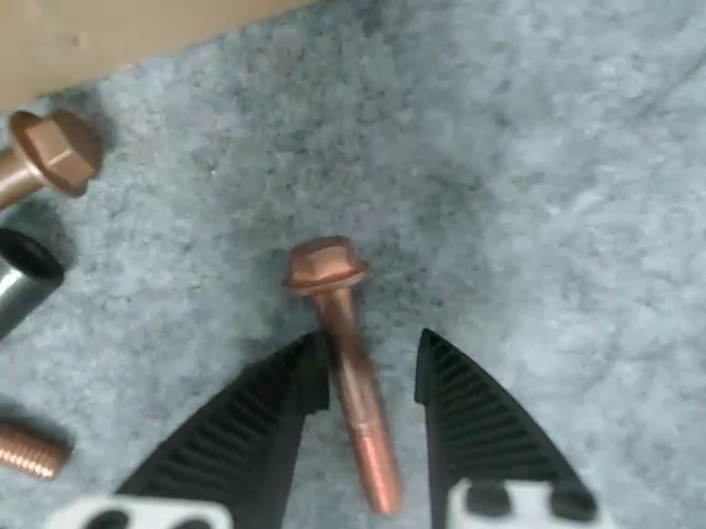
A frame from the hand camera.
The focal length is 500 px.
Question: Which object has the greater depth, pixel (230, 412) or the copper bolt near (343, 364)?
[a] the copper bolt near (343, 364)
[b] pixel (230, 412)
Answer: [a] the copper bolt near (343, 364)

Question: For my depth test, please say which of pixel (437, 171) and pixel (135, 485) is the farther object.
[a] pixel (437, 171)
[b] pixel (135, 485)
Answer: [a] pixel (437, 171)

Question: What distance is the loose black sleeve near (19, 281) from the camera at?
[a] 0.048 m
[b] 0.107 m
[c] 0.032 m
[d] 0.071 m
Answer: [b] 0.107 m

Question: Tell me the distance from the camera to pixel (530, 115).
[a] 0.126 m
[b] 0.226 m
Answer: [a] 0.126 m

